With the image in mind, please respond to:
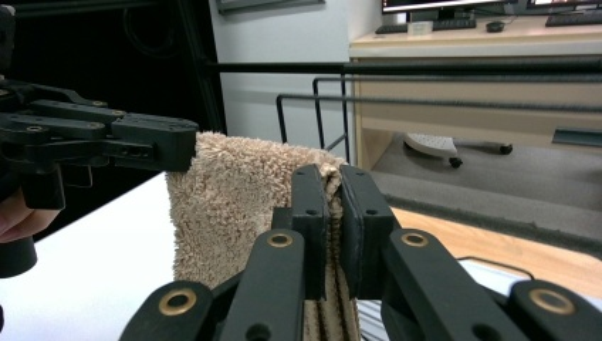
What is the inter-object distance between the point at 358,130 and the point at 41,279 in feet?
4.576

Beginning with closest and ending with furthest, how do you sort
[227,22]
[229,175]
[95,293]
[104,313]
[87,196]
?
[229,175]
[104,313]
[95,293]
[87,196]
[227,22]

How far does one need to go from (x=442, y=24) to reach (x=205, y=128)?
1.305 m

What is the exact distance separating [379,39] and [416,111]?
0.364 m

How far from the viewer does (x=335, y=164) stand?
11.1cm

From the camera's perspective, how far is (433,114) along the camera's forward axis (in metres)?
1.378

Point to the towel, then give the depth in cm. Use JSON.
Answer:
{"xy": [234, 206], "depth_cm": 15.3}

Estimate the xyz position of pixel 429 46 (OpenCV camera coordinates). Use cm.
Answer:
(50.7, -48.7, 120.7)

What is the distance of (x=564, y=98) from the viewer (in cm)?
110.1

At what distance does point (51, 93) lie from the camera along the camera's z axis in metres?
0.181

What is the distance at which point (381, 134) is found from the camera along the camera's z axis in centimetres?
190.1

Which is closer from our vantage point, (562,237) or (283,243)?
(283,243)

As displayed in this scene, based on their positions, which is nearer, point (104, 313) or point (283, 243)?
point (283, 243)

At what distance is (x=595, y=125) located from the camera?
3.571ft

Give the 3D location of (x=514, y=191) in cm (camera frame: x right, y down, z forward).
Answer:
(104.5, 10.2, 149.4)

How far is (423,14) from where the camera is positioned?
5.341ft

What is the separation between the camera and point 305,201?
82mm

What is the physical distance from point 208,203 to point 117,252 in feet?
1.420
